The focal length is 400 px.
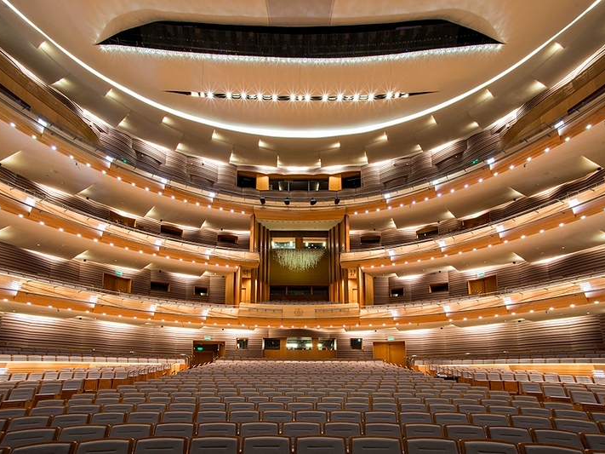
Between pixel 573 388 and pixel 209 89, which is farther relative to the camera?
pixel 209 89

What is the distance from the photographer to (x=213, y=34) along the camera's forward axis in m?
17.5

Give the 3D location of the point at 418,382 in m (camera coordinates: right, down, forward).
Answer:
(2.56, 3.42, 8.95)

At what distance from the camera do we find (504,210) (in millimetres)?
21023

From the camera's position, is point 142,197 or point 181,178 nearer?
point 142,197

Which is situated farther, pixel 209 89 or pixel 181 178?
pixel 181 178

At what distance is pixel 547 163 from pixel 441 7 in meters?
7.52

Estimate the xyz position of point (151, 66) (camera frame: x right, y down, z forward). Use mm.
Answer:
(-6808, -7193, 18152)

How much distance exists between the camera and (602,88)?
14893 mm

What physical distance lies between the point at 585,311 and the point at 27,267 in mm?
22768

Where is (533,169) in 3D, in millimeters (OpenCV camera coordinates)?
(9727, -2433, 17051)

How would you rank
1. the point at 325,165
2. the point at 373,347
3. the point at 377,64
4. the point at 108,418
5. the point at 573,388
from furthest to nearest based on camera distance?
the point at 325,165 > the point at 373,347 > the point at 377,64 > the point at 573,388 > the point at 108,418

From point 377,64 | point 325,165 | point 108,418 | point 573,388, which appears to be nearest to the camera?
point 108,418

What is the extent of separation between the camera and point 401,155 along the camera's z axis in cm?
2542

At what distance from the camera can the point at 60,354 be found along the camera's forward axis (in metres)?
14.9

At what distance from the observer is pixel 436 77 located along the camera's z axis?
18735 millimetres

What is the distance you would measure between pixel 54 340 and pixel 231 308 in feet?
25.5

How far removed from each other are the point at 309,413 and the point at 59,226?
1466cm

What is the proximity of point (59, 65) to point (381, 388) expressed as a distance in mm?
18899

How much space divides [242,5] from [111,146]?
1072 centimetres

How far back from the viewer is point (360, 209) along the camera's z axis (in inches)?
916

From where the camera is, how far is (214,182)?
85.9 ft

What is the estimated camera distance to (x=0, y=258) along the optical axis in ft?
54.6
